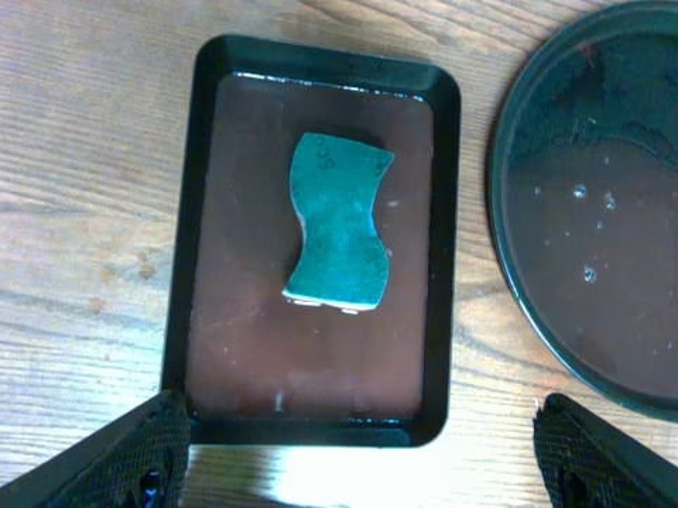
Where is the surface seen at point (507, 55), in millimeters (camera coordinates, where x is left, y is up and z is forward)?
(-143, 168, 379)

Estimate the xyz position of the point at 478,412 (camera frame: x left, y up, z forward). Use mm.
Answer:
(-108, -123, 349)

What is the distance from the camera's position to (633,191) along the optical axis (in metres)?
0.377

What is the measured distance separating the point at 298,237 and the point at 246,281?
0.049 m

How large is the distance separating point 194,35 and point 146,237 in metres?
0.156

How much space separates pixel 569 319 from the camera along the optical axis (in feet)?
1.180

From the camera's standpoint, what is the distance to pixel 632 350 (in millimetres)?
363

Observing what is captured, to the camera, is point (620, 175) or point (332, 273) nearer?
point (332, 273)

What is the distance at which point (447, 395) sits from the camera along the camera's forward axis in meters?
0.329

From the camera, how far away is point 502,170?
1.182 ft

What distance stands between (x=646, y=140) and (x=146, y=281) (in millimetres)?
424

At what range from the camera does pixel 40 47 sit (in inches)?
13.16

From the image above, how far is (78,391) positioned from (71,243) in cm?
10.1

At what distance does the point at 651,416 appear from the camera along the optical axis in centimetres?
35.5

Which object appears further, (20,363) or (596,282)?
(596,282)

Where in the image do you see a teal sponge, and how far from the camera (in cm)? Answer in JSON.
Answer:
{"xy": [339, 218], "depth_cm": 31.7}

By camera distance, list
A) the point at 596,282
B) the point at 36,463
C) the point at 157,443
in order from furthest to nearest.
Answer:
the point at 596,282 → the point at 36,463 → the point at 157,443

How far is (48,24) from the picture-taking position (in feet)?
1.103

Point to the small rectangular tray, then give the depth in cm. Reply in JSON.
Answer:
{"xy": [187, 212], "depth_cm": 31.7}
